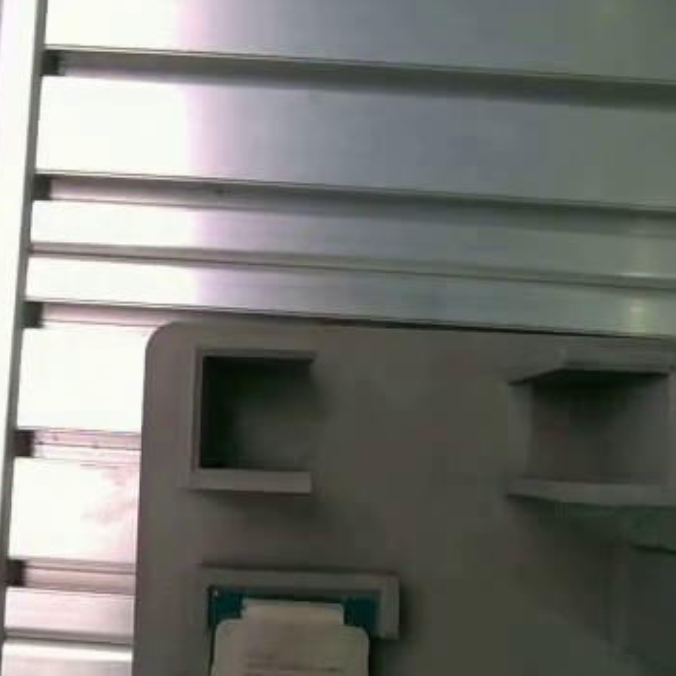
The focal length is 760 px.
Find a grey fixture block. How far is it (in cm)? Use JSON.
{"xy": [600, 415], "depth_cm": 21.8}
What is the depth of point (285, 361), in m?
0.198
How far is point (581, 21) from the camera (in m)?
0.233
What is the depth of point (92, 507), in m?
0.232
